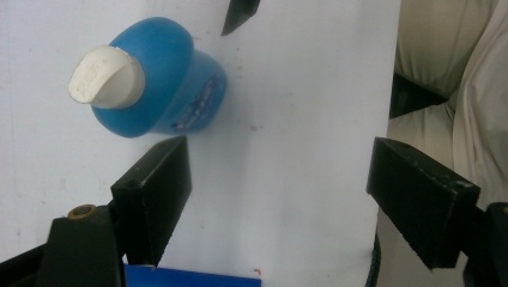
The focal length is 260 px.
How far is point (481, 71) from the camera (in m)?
0.391
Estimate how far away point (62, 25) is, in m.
0.319
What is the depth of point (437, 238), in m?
0.070
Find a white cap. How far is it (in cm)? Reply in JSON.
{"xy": [106, 77], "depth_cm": 12.4}
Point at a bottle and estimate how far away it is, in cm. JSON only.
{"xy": [162, 84], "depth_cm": 15.5}
